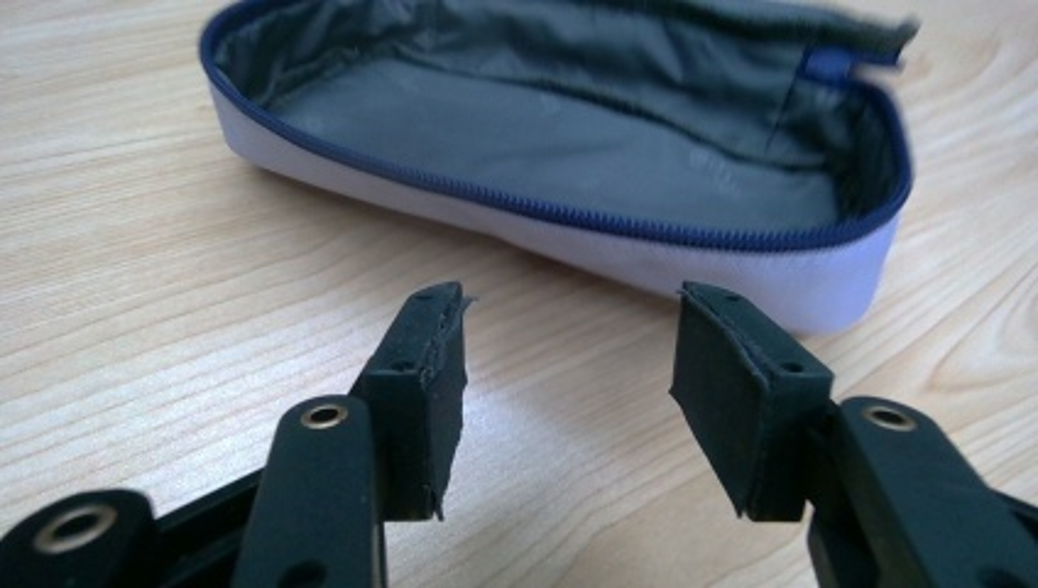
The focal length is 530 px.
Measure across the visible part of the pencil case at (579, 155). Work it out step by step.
True span ≈ 19.1 cm
Edges: (229, 140), (911, 171)
Apparent span = √((911 - 229)² + (171 - 140)²) = 683 px
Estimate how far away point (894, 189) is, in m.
0.130
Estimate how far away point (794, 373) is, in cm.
7.0
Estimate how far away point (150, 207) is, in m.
0.184
